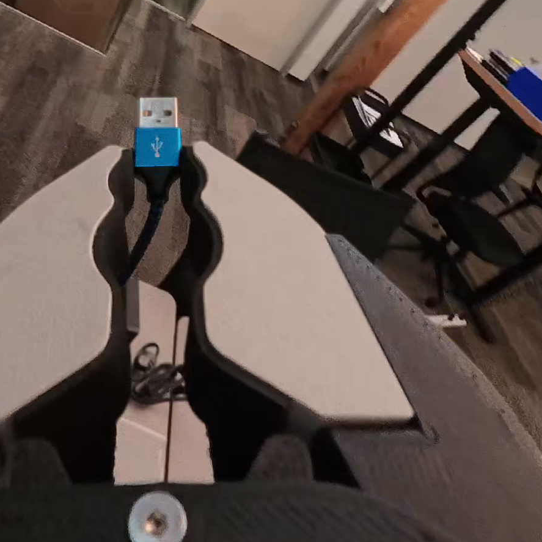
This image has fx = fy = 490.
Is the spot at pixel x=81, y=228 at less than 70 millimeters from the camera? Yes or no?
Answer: no
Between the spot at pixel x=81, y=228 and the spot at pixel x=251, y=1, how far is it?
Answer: About 4302 millimeters, straight-line.
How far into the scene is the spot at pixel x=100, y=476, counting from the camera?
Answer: 655 millimeters, roughly.
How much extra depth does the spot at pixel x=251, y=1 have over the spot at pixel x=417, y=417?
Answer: Approximately 3701 millimeters.
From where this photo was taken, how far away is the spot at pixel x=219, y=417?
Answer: 78 millimeters from the camera.
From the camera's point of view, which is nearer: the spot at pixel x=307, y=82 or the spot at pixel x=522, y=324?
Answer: The spot at pixel x=522, y=324, it seems.
